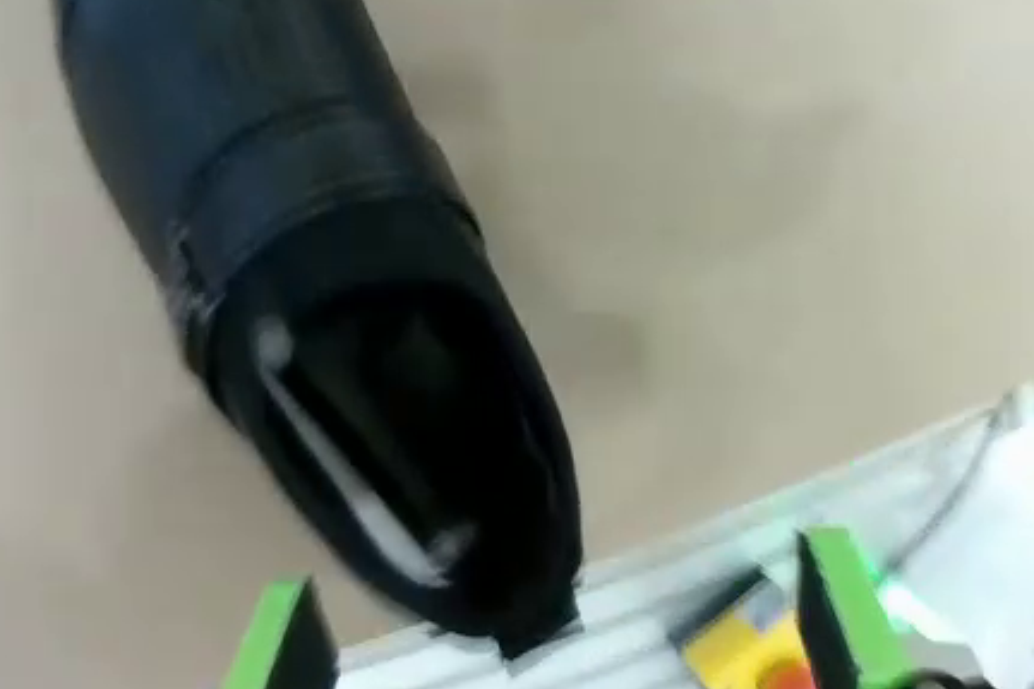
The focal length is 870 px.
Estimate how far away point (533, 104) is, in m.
0.28
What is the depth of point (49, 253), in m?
0.24
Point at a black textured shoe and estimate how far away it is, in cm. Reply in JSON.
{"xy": [305, 229], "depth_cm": 17.5}
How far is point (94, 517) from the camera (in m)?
0.26
